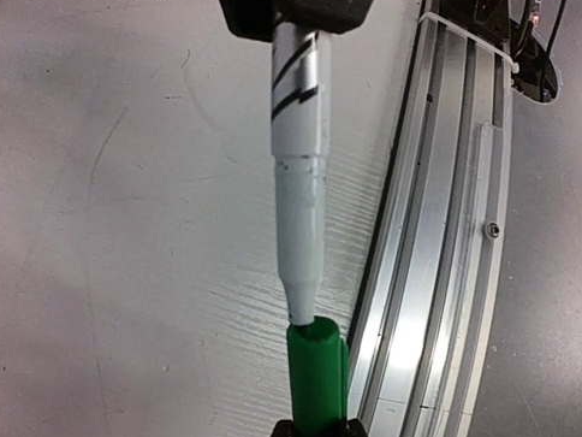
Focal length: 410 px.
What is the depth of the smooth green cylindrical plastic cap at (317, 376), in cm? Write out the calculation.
True span ≈ 1.2 cm
Endpoints: (290, 378), (347, 374)
Apparent span = √((347 − 290)² + (378 − 374)²) = 57 px
Distance from the camera = focal length × true span ÷ apparent span = 410 × 1.2 ÷ 57 = 8.6 cm
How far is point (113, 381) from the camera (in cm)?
18.5
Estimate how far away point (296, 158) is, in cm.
6.4
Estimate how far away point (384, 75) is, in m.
0.286
